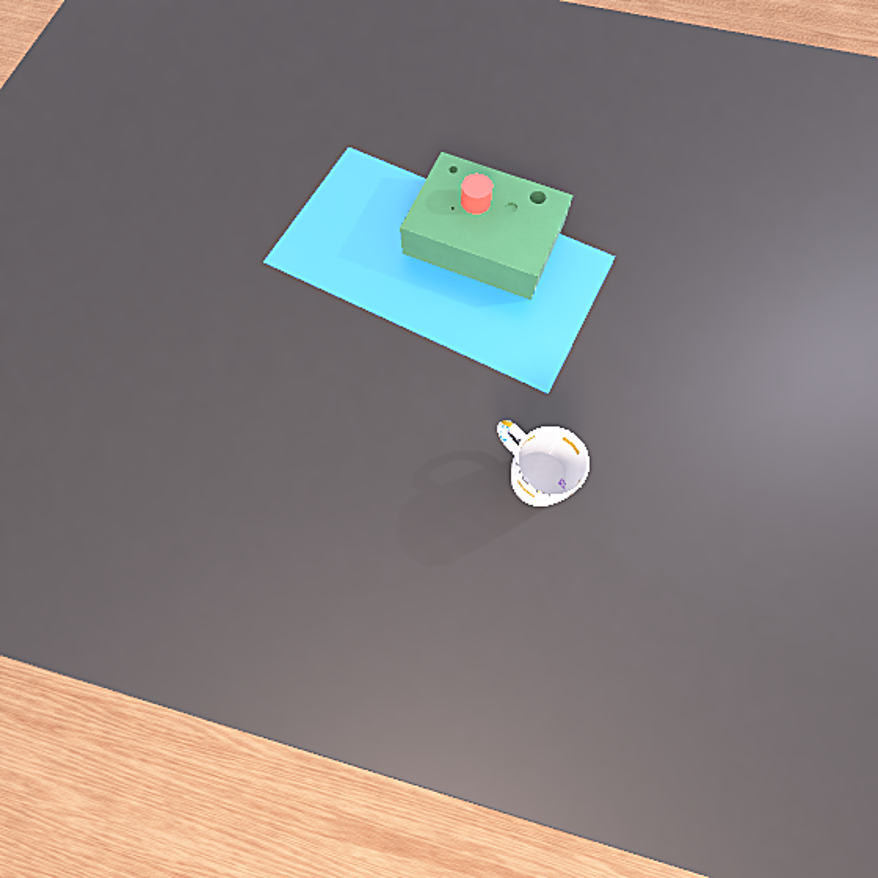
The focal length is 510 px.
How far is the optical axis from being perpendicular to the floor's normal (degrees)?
approx. 72 degrees
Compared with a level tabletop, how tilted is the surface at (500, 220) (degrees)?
approx. 1 degree
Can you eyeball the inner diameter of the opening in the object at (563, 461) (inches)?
approx. 3 inches
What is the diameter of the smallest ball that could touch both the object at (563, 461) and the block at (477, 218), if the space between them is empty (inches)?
approx. 7 inches
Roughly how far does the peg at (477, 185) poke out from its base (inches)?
approx. 1 inch
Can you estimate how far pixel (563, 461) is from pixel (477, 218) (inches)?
approx. 12 inches
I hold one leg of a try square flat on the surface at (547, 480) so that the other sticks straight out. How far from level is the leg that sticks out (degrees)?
approx. 90 degrees
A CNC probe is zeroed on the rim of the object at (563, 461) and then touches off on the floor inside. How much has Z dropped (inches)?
approx. 3 inches
